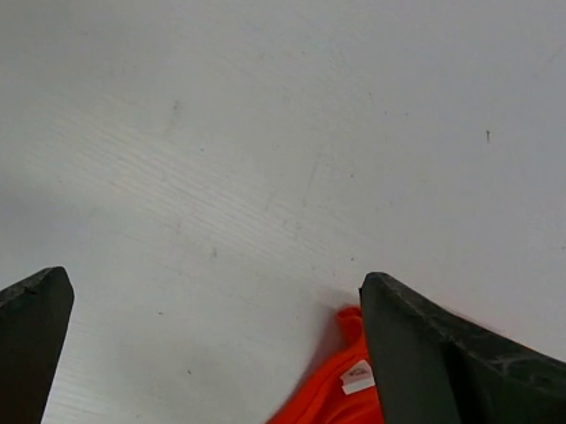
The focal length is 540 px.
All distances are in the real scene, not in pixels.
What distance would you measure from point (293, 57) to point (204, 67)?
0.214 ft

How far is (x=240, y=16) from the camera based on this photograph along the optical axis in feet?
1.13

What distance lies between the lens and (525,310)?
1.692ft

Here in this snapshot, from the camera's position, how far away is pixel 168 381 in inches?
13.69

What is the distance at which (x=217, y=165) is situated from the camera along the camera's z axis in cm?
34.8

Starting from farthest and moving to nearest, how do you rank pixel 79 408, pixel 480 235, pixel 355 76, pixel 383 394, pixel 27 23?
pixel 480 235
pixel 355 76
pixel 79 408
pixel 27 23
pixel 383 394

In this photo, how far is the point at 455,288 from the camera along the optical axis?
1.533 ft

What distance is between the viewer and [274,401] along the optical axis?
390mm

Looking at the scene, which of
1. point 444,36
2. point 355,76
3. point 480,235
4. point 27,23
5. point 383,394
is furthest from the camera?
point 480,235

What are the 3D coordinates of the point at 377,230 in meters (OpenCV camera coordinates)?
(0.072, 0.014, 0.419)

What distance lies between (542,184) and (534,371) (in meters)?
0.47

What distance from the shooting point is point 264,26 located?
35.5 centimetres

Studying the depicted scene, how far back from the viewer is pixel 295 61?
1.210 ft

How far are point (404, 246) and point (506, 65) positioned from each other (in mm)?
179

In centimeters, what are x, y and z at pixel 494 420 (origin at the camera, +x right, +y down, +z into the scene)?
(2.9, 2.9, 7.7)

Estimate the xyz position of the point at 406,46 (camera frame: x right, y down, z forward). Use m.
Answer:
(0.092, -0.124, 0.414)

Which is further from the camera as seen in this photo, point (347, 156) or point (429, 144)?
point (429, 144)

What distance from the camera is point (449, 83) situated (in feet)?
1.44

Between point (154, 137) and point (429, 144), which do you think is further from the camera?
point (429, 144)

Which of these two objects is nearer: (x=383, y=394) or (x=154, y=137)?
(x=383, y=394)

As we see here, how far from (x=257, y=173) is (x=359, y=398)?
0.614 ft

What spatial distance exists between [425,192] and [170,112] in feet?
0.71

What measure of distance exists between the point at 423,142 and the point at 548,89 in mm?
151
